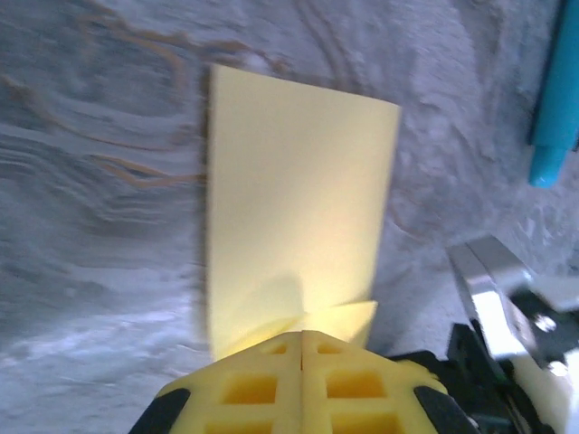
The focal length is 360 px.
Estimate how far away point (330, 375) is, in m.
0.07
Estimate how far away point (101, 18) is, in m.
0.09
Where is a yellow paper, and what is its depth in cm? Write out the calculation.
Pixel: (300, 153)
Edge pixels: (298, 318), (305, 85)
Size in pixels = sqrt((305 - 298)**2 + (318 - 85)**2) = 233 px
Real size ~ 10.3 cm
Distance from the camera = focal length * real size / size in pixels = 360 * 10.3 / 233 = 15.9 cm
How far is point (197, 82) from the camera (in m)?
0.11
